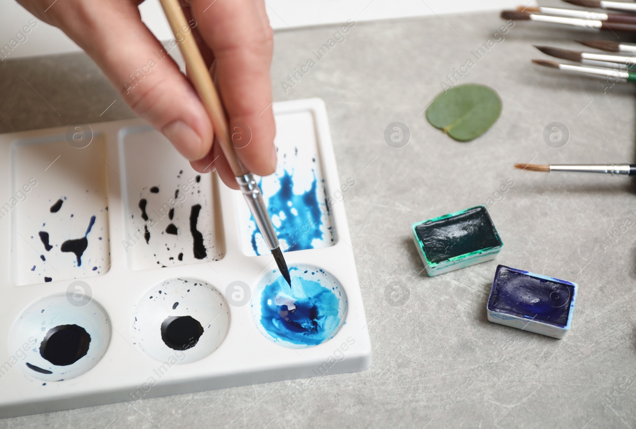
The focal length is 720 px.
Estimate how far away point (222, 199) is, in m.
0.250
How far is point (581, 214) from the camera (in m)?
0.260
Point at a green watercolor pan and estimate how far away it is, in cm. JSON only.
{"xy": [456, 240], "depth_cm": 24.5}
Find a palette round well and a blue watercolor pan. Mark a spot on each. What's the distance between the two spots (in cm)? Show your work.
Palette round well: pixel (61, 337), depth ≈ 23.5 cm
Blue watercolor pan: pixel (532, 302), depth ≈ 23.3 cm
Gap in the image plane ≈ 15.4 cm
Depth gap = 23.5 - 23.3 = 0.2 cm
Distance = √(gap in the image plane² + depth gap²) = √(15.4² + 0.2²) = 15.4 cm
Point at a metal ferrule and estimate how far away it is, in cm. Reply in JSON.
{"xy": [258, 208], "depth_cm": 22.5}
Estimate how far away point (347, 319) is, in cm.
23.0
